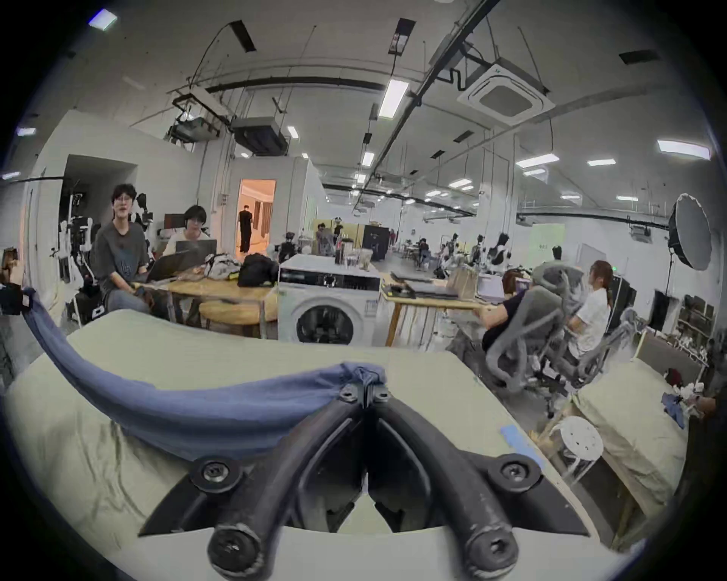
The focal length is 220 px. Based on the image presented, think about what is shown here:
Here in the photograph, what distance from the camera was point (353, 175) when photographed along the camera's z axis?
765.0cm

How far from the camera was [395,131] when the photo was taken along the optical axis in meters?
4.123

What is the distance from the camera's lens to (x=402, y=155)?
298.00 inches

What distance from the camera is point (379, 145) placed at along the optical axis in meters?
7.241

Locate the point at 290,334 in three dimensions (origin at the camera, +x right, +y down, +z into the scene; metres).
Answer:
(-0.441, 0.263, 1.239)

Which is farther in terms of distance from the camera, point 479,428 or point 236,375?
point 236,375

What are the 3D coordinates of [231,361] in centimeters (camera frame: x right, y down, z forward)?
(-49.9, 26.9, 69.0)

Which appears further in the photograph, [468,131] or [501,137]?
[468,131]

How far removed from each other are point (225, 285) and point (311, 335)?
59.8 cm

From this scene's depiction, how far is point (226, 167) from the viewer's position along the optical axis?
4.587 metres

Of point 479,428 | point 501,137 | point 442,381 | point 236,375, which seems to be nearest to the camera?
point 479,428

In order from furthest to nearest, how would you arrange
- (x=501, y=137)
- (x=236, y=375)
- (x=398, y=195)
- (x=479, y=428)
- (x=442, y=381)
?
(x=398, y=195) → (x=501, y=137) → (x=442, y=381) → (x=236, y=375) → (x=479, y=428)

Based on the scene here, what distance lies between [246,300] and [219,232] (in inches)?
218.99

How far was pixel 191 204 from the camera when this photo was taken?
13.693 feet

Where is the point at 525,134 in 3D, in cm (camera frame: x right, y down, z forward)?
(478.4, -461.2, 401.6)

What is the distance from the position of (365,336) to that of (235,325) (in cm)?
87.6

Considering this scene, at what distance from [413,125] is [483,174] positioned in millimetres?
2812

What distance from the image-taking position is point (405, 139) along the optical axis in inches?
266.22

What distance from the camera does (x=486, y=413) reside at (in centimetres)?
58.0

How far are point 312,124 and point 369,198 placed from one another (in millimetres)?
3540

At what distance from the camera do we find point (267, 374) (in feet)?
2.205

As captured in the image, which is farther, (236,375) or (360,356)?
(360,356)

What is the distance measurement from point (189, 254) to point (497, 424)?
1.797 metres
